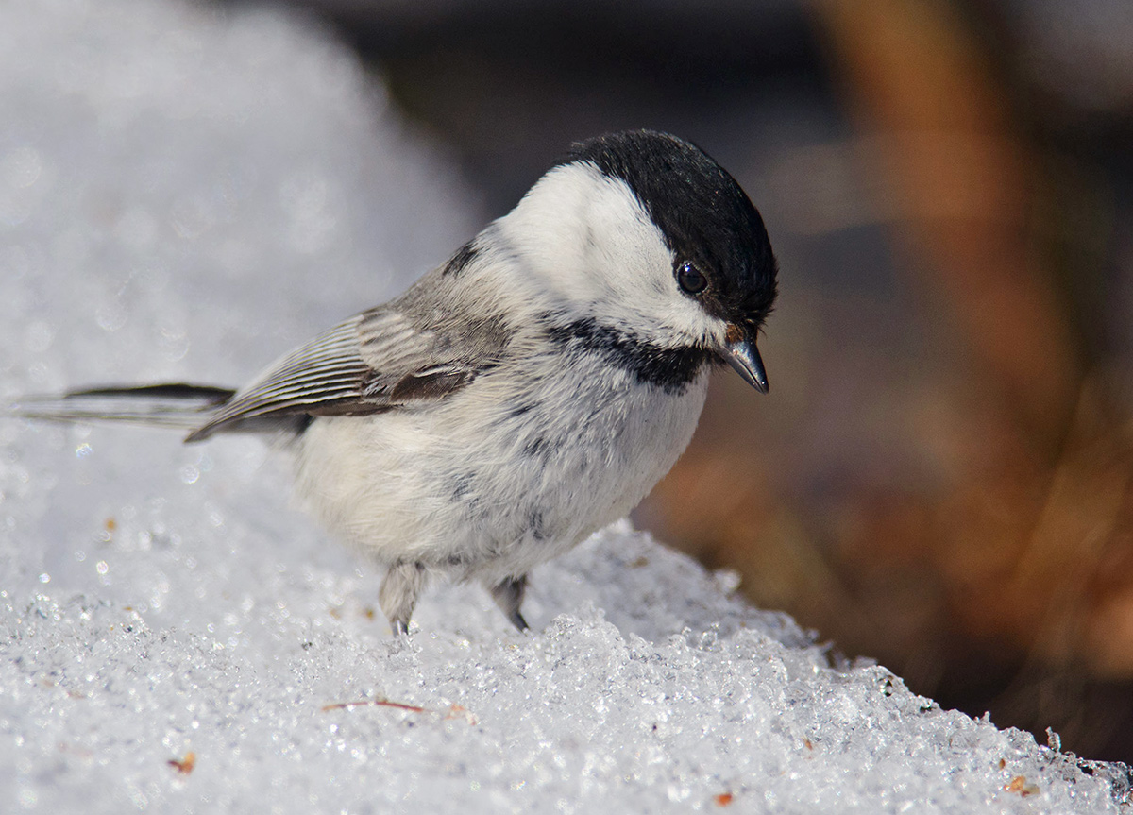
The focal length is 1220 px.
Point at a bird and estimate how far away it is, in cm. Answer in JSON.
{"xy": [508, 373], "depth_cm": 16.5}
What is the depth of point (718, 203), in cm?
15.8
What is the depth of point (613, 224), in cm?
16.6
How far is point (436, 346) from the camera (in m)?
0.175
